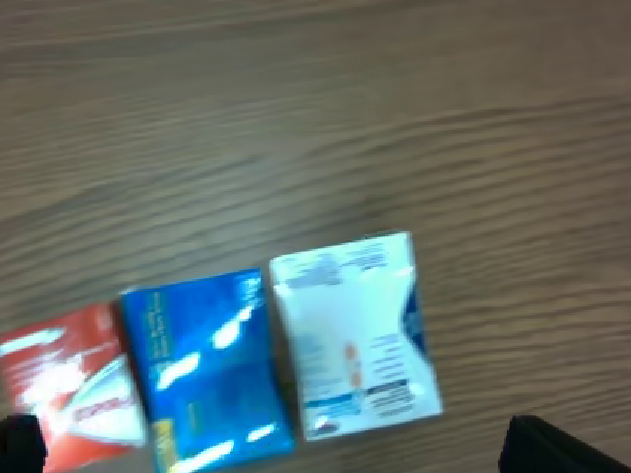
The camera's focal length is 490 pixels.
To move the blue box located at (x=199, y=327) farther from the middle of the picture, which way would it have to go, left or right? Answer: Left.
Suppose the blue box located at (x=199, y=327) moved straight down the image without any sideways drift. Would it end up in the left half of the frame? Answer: Yes.
